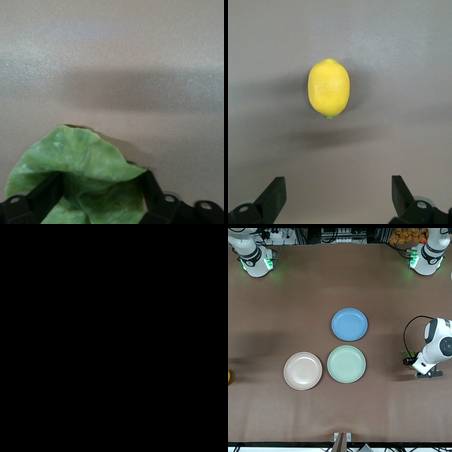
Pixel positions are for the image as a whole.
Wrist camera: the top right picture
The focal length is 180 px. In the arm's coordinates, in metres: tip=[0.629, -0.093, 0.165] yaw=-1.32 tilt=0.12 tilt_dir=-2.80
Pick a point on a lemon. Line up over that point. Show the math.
Lemon: pixel (329, 87)
Going straight down, the gripper lands at: (343, 123)
Error right in the image: about -0.017 m
Error up in the image: about 0.072 m
Image right, in the arm's axes = (cos(yaw), sin(yaw)) = (cos(-1.32), sin(-1.32)) = (0.248, -0.969)
Image up, in the arm's axes = (-sin(yaw), cos(yaw)) = (0.969, 0.248)
Move = error right * image right + error up * image up = -0.017 * (0.248, -0.969) + 0.072 * (0.969, 0.248) = (0.066, 0.034) m
Goal = tip + move = (0.629, -0.093) + (0.066, 0.034) = (0.695, -0.059) m
Length of the move = sqrt(0.066^2 + 0.034^2) = 0.074 m
Lined up to begin with (within 0.02 m)? 0.074 >= 0.02, so no
